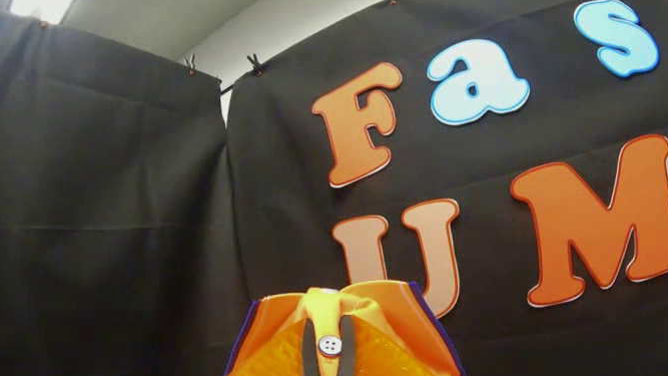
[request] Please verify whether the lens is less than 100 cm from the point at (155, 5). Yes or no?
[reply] No
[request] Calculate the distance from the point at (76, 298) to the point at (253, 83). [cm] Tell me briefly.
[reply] About 111.3 cm.
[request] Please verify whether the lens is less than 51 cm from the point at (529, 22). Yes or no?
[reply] No
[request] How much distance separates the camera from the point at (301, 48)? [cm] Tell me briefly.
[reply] Somewhere near 115.6 cm.
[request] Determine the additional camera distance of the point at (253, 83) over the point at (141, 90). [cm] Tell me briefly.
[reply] 51.1 cm.
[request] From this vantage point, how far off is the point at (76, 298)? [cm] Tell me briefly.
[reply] Estimated at 54.2 cm.
